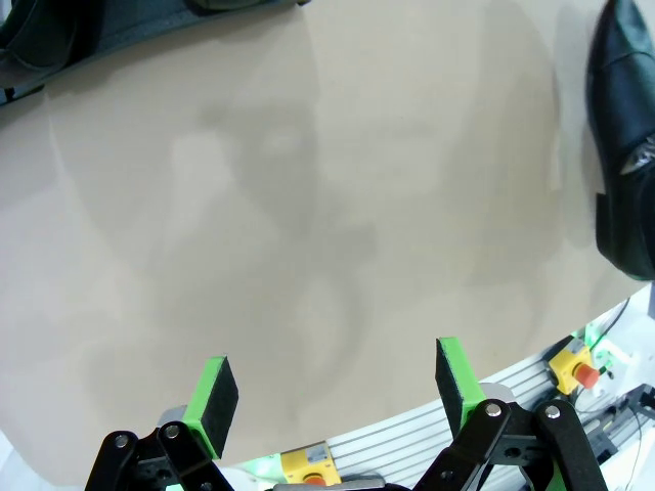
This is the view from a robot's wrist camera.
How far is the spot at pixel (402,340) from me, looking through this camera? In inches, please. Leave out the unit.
13.6
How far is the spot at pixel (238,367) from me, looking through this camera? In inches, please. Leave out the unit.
12.5
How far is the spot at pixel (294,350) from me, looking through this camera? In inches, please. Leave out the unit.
12.8
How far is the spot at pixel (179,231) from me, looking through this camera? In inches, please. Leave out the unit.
10.9
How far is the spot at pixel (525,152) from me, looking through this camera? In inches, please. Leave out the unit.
12.6
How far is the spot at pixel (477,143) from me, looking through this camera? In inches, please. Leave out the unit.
12.1
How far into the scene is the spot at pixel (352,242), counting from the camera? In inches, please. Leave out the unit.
12.2
